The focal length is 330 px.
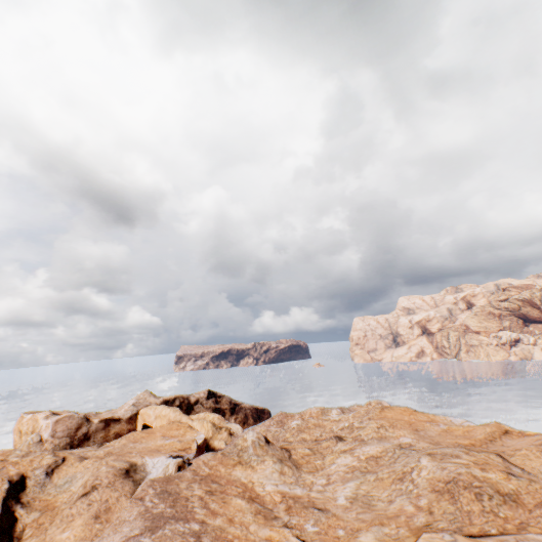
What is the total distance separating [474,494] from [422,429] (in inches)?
619

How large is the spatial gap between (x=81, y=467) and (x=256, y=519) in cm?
2156

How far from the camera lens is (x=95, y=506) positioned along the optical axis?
24099 millimetres

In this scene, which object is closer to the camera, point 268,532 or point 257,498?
point 268,532

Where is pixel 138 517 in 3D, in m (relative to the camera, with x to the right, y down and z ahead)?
(-8.24, 15.41, 19.94)

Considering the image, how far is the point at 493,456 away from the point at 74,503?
3207 cm

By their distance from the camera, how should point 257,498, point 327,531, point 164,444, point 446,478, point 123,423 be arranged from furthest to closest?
point 123,423
point 164,444
point 257,498
point 446,478
point 327,531

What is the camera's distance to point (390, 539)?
1867cm

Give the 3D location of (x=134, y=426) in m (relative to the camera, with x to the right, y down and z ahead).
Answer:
(-25.35, 29.20, 59.28)

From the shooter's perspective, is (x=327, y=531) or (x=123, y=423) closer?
(x=327, y=531)

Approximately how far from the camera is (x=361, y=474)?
26272 millimetres

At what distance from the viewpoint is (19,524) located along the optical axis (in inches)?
956

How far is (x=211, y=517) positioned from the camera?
20.4m

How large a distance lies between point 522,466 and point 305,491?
1575 centimetres

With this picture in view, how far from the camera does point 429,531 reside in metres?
19.2

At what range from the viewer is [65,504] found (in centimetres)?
2680

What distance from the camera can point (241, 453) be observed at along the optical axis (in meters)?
30.8

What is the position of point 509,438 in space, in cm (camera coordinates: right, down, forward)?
(2267, 1627, 3302)

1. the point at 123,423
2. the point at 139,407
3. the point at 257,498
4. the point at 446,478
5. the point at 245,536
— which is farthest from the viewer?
the point at 139,407

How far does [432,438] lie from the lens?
109 feet

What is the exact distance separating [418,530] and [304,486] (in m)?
9.54

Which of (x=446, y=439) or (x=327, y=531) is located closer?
(x=327, y=531)

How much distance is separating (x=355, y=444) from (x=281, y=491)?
398 inches
